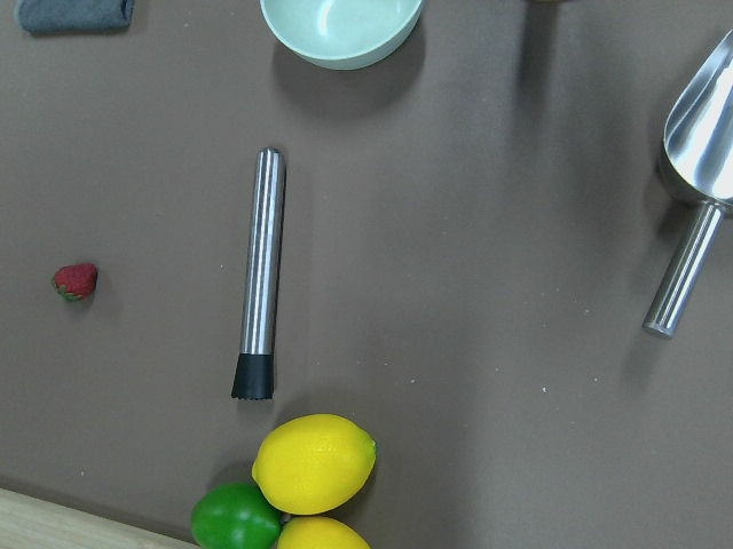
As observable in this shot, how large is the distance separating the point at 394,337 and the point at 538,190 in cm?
16.1

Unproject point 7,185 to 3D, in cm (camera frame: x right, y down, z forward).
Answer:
(-35.1, -8.5, 51.4)

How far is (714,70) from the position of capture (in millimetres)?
371

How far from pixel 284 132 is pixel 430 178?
0.444 feet

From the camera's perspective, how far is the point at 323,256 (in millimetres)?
440

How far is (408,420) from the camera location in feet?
1.34

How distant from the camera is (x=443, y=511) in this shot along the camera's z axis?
39.6 centimetres

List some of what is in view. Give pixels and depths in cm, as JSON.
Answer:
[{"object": "lime", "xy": [312, 463], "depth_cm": 36.3}, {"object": "metal scoop", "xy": [699, 172], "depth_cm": 36.4}]

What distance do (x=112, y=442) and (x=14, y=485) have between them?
10.6 centimetres

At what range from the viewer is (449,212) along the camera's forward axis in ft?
1.39

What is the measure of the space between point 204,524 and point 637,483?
0.31 m

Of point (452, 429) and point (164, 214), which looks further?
point (164, 214)

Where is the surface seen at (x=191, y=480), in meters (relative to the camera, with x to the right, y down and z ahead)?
(-0.145, 0.172, 0.437)

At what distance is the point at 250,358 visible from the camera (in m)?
0.42

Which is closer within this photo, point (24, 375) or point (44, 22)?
point (24, 375)

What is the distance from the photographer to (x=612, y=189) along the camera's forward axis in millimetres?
400

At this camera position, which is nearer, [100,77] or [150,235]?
[150,235]

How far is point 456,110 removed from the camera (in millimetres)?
433
